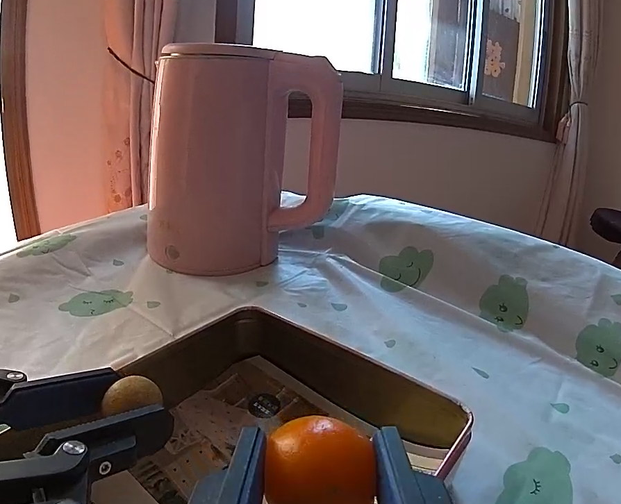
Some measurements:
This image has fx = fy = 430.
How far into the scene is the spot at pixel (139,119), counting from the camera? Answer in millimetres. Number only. 878
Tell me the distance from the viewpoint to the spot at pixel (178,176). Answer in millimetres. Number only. 374
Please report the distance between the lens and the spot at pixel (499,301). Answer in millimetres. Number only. 338
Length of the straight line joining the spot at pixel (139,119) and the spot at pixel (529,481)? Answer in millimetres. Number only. 958
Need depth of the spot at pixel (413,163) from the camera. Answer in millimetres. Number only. 1511
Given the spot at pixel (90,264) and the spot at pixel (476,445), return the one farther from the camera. spot at pixel (90,264)
